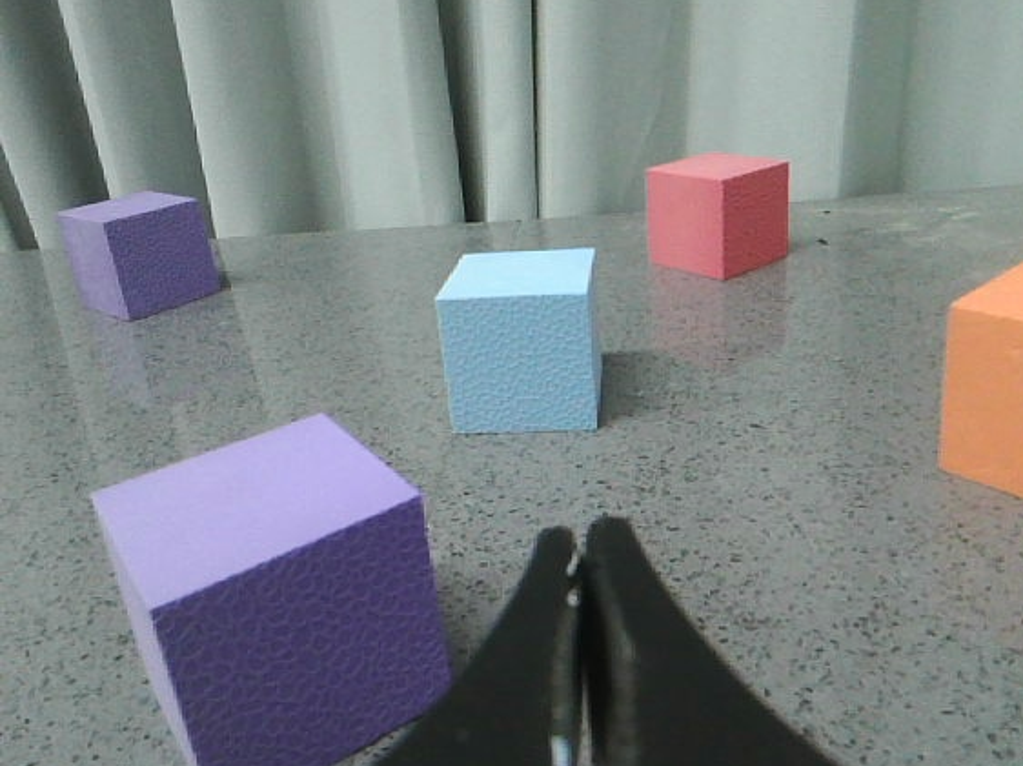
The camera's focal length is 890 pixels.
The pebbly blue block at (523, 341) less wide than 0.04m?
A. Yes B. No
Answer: B
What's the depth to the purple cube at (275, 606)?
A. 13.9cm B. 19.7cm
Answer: B
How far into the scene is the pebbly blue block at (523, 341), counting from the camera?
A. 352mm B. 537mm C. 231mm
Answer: A
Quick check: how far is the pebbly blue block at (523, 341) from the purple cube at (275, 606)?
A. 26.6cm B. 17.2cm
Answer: B
